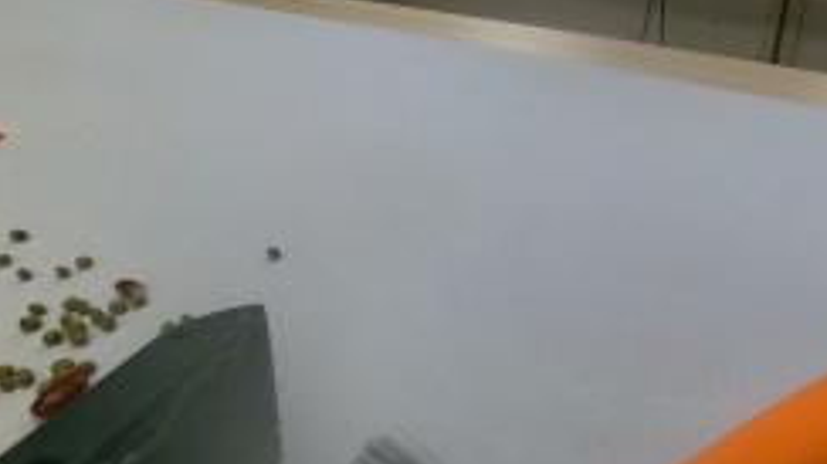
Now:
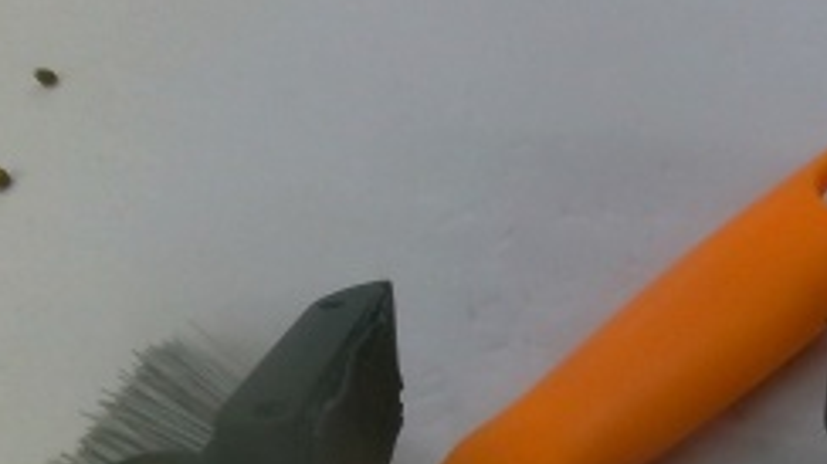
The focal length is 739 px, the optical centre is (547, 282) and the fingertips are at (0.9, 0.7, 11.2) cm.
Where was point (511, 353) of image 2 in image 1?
out of view
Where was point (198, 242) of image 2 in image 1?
[391, 377]
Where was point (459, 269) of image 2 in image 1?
[576, 421]
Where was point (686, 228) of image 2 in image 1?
[738, 412]
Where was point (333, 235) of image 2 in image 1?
[486, 387]
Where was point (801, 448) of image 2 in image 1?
out of view
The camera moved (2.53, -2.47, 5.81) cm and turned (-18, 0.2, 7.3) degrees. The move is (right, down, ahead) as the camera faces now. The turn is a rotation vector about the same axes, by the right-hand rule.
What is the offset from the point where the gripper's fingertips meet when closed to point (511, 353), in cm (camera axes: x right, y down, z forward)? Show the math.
In image 1: out of view, so can't triangulate
Depth ≈ 13.2 cm
Right of the camera = (x - centre x) * depth / focal length = (511 - 547) * 13.2 / 739 = -0.6 cm
Down from the camera = (y - centre y) * depth / focal length = (353 - 282) * 13.2 / 739 = 1.3 cm
Offset = (right, down, depth) - fingertips = (-0.6, 1.3, 13.2) - (0.9, 0.7, 11.2) = (-1.5, 0.6, 2.0) cm
Between the fingers? no
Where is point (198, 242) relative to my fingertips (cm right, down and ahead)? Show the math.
In image 1: (391, 377)
Lens distortion: small
Corrected for the turn = (391, 377) rotated by (18, -0.2, -7.3) degrees = (386, 163)
Parallax in x = 386 - 198 = 188 px
Pixels from centre = 386 - 547 = -161 px
Depth = (focal length * move right - pixels from centre * move ahead) / parallax = (739 * 2.53 - (-161) * 5.81) / 188 = (1869.67 - (-935.41)) / 188 = 2805.08 / 188 = 14.9 cm
Right of the camera = (x - centre x) * depth / focal length = (198 - 547) * 14.9 / 739 = -7.0 cm
Down from the camera = (y - centre y) * depth / focal length = (242 - 282) * 14.9 / 739 = -0.8 cm
Offset = (right, down, depth) - fingertips = (-7.0, -0.8, 14.9) - (0.9, 0.7, 11.2) = (-7.9, -1.5, 3.7) cm
Between the fingers? no
